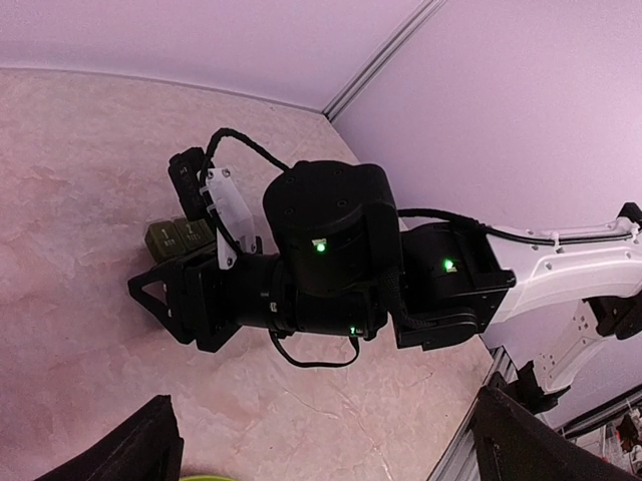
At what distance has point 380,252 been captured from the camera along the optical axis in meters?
0.198

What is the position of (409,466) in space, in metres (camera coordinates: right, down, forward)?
(0.107, 0.275, 0.363)

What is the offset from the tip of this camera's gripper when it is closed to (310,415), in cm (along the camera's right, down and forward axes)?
(-1.3, 12.8, 24.0)

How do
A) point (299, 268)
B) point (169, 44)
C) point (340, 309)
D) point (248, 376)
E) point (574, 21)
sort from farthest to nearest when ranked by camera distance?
1. point (574, 21)
2. point (169, 44)
3. point (248, 376)
4. point (340, 309)
5. point (299, 268)

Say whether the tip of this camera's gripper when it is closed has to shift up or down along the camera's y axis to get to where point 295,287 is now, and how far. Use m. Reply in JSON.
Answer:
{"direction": "up", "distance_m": 0.021}

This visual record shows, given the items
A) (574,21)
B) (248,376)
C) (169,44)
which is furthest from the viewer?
(574,21)

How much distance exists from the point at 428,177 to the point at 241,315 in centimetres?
66.3

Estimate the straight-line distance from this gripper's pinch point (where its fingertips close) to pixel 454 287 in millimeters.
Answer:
139

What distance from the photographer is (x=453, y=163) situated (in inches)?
29.83

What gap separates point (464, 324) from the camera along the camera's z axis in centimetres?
20.3

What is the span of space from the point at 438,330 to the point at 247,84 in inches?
25.29

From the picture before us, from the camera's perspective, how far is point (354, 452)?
33.5 centimetres

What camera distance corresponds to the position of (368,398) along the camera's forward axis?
1.302 ft

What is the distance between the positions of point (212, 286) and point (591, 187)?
72.6cm

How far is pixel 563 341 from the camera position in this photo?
1.402 ft

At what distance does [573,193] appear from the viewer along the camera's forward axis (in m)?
0.601

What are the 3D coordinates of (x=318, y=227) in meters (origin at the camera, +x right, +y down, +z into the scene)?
(-0.002, -0.006, 0.173)

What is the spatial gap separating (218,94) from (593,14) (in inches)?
31.89

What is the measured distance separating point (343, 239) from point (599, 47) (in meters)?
0.770

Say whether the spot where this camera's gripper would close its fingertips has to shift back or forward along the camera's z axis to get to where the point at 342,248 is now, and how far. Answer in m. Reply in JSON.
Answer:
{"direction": "forward", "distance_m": 0.090}

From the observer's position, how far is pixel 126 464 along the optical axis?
63mm

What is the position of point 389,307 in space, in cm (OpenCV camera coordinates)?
(3.9, 3.8, 20.1)

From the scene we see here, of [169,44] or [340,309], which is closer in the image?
[340,309]

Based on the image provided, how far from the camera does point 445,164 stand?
769mm

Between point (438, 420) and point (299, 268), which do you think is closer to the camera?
point (299, 268)

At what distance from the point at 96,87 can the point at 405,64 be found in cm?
68.9

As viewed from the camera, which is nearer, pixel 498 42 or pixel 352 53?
pixel 498 42
